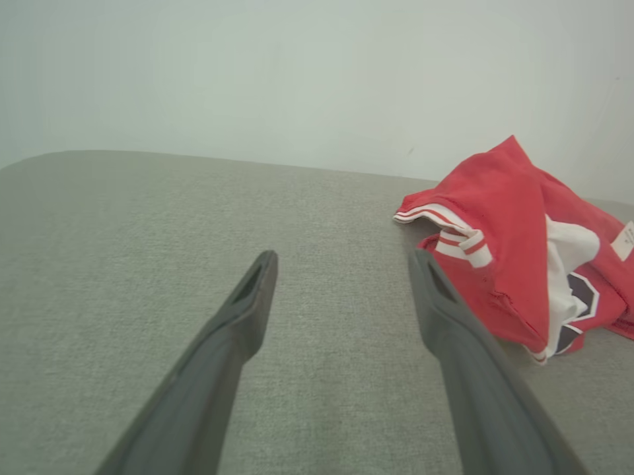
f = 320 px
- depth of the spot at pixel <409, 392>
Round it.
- Close to 0.18m.
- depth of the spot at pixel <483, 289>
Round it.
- Close to 0.19m.
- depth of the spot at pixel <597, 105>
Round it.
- Close to 0.59m.
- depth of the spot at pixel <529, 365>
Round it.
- Close to 0.20m.
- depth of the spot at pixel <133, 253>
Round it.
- Close to 0.25m.
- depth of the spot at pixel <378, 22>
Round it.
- Close to 0.52m.
